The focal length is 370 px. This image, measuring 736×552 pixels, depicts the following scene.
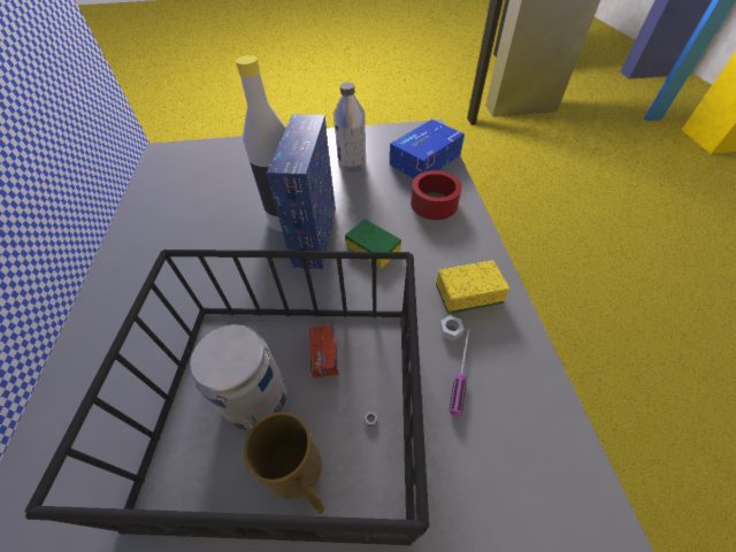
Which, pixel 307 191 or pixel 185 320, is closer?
pixel 307 191

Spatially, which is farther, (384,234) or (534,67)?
(534,67)

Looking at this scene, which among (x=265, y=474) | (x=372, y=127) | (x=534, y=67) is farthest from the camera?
(x=534, y=67)

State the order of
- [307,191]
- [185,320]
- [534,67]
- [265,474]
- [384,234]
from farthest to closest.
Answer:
[534,67] → [384,234] → [185,320] → [307,191] → [265,474]

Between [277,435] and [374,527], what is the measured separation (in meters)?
0.192

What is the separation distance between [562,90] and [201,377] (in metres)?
2.542

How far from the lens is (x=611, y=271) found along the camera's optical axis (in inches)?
58.64

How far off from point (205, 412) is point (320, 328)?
0.638ft

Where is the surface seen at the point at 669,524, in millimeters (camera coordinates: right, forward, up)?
(785, 959, -647)

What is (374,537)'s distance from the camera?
40.9cm

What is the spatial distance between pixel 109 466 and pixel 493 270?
1.875ft

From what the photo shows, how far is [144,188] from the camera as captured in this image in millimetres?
831

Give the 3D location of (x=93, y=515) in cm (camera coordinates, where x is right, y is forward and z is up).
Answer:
(-22.8, 30.6, -19.9)

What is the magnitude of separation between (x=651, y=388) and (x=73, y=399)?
1.499 meters

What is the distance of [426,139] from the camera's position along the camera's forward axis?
0.829 metres

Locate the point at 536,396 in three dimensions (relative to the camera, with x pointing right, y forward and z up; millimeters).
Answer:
(236, 516, -168)

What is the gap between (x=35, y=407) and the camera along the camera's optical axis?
520 mm

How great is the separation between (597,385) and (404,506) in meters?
1.036

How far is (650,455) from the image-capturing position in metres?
1.062

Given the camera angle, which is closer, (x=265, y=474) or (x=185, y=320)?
(x=265, y=474)

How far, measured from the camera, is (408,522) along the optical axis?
0.300 m

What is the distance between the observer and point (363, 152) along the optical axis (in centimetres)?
83.3

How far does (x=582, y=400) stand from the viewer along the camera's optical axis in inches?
45.90
